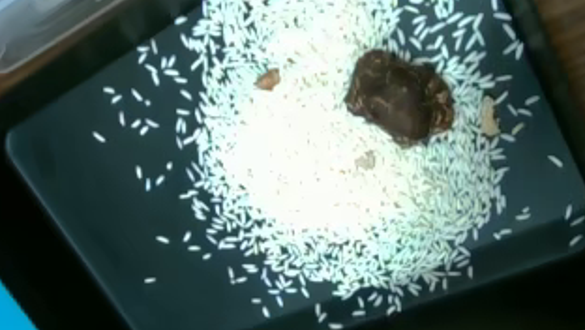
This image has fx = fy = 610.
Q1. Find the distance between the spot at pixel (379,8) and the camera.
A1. I'd estimate 23.7 cm.

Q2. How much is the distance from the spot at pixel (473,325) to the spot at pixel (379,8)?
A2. 14.1 cm or so.

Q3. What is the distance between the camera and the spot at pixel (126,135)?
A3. 29.5 cm.

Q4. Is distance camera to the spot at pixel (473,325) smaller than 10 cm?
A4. nope

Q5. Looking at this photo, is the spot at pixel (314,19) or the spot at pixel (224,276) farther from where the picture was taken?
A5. The farther one is the spot at pixel (224,276).

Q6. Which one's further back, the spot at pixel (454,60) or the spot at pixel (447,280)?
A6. I'd go with the spot at pixel (447,280).

